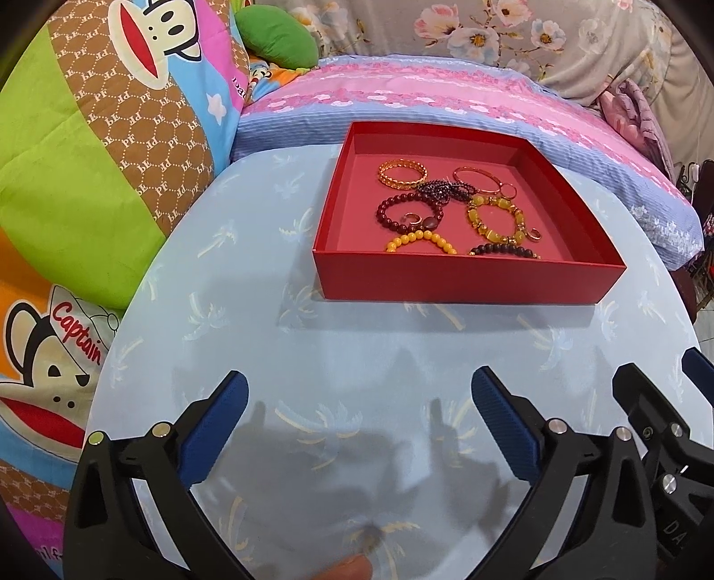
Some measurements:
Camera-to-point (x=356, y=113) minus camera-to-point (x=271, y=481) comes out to 250 millimeters.
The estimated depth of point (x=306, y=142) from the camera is 406 millimeters.
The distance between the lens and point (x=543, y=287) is 164 millimeters.
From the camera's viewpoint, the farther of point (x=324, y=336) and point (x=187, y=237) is point (x=187, y=237).
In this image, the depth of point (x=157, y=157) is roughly 233 millimeters.
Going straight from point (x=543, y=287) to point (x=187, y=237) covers 339 millimeters.
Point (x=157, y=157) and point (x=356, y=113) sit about 302 millimeters from each other.
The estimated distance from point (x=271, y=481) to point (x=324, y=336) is 101 millimeters.
